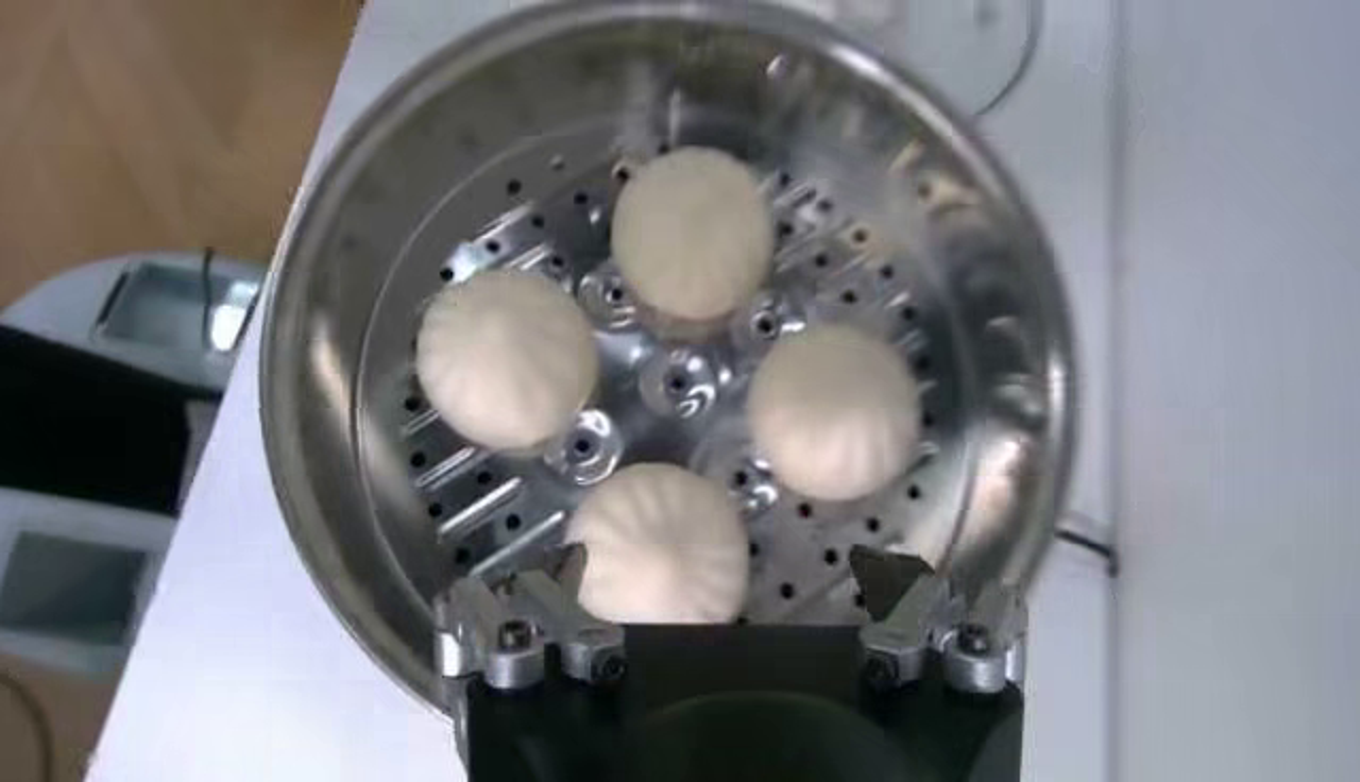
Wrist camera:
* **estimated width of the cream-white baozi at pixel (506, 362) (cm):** 7
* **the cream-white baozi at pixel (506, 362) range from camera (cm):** 27
